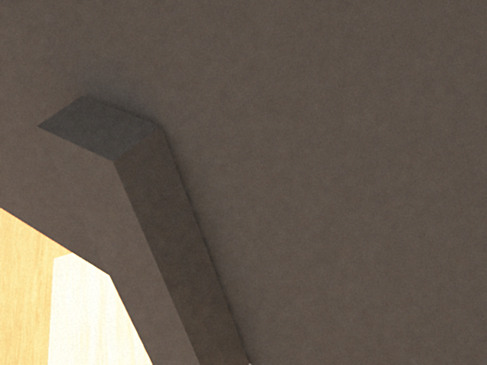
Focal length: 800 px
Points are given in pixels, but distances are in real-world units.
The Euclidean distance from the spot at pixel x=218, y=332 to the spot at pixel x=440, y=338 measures 0.137 meters.
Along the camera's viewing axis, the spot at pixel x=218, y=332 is 0.377 meters out.
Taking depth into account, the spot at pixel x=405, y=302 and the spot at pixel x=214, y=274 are 0.117 meters apart.
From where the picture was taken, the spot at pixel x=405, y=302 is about 0.267 meters away.
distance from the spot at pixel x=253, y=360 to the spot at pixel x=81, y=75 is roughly 0.163 meters
